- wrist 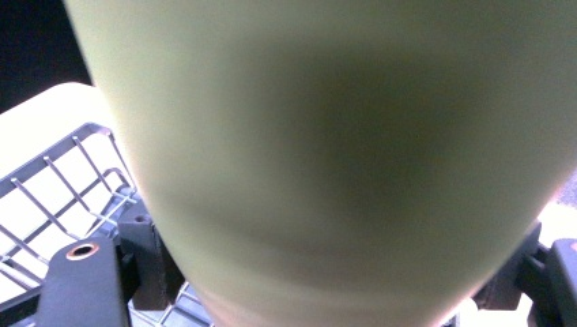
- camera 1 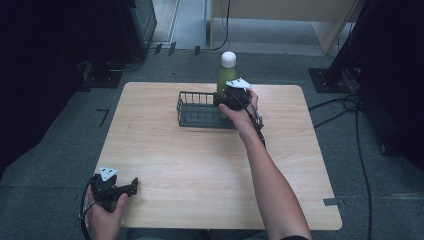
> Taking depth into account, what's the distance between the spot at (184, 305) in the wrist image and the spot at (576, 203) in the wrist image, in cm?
Around 35.7 centimetres
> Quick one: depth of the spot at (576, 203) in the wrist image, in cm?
Around 27.7 centimetres
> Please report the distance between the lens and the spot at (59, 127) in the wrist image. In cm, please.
Around 36.8 centimetres
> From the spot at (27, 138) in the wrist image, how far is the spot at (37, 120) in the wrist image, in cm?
Around 3.8 centimetres
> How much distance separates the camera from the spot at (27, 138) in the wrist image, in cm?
Around 35.3 centimetres
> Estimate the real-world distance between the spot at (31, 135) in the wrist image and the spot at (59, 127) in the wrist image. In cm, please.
Around 2.9 centimetres
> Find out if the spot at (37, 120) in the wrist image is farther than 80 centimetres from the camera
No
